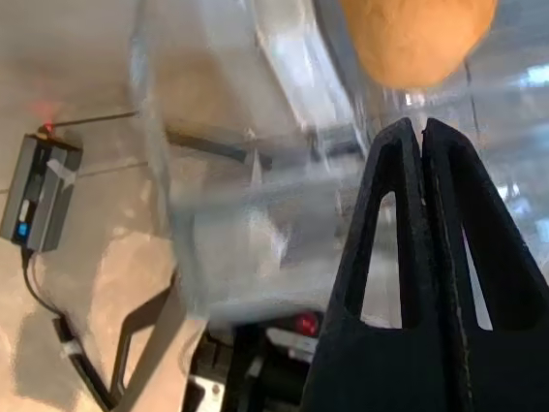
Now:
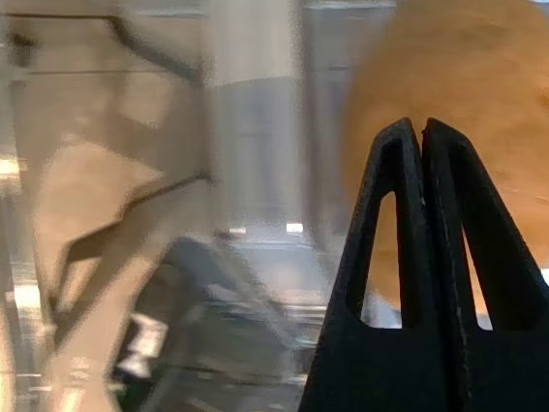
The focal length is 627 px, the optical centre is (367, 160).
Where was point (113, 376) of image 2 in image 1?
out of view
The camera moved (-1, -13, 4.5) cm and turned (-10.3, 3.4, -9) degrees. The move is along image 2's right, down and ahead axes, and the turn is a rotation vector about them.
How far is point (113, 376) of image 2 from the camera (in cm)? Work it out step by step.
In image 1: out of view, so can't triangulate
Depth by eye ≈ 99.2 cm
